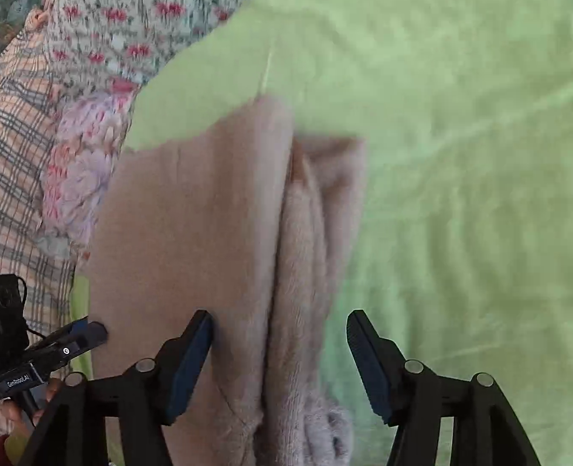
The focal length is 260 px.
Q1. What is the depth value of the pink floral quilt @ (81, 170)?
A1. Approximately 43.7 centimeters.

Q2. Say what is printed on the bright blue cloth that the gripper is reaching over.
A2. The cloth by the gripper is not bright blue but a plain brownish mauve, with no visible print.

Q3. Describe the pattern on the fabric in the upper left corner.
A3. Floral, with pink and reddish flowers

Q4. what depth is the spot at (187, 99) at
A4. Approximately 32.1 centimeters.

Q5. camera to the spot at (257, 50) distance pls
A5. Approximately 24.6 centimeters.

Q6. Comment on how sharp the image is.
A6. The image is rather soft and slightly blurry, with little fine detail in the fabrics.

